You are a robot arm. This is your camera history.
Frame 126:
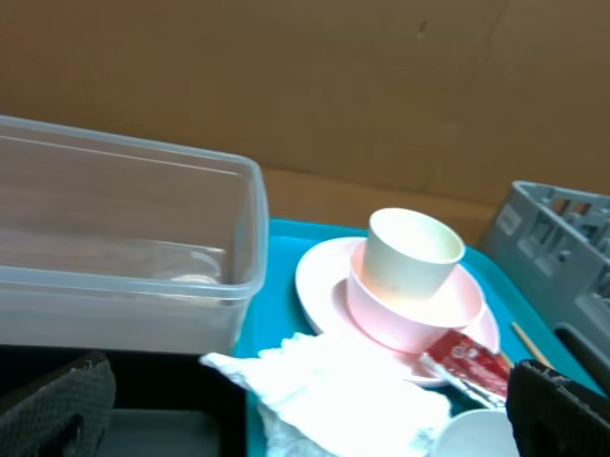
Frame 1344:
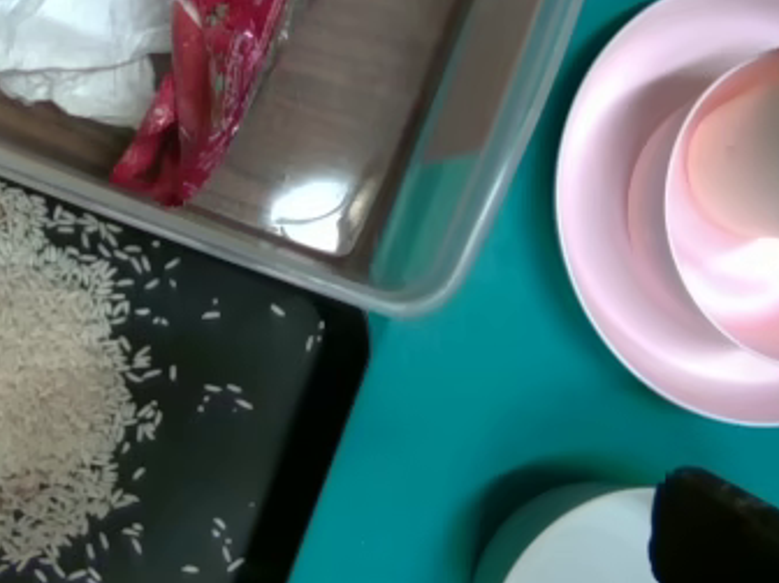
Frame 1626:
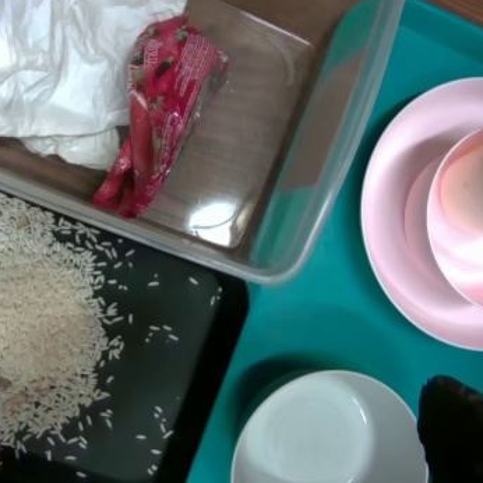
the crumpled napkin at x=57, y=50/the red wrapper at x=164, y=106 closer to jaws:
the red wrapper
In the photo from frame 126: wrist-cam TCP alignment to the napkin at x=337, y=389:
right: 1.6 centimeters, down: 12.0 centimeters
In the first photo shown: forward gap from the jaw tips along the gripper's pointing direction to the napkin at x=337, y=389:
10.7 centimeters
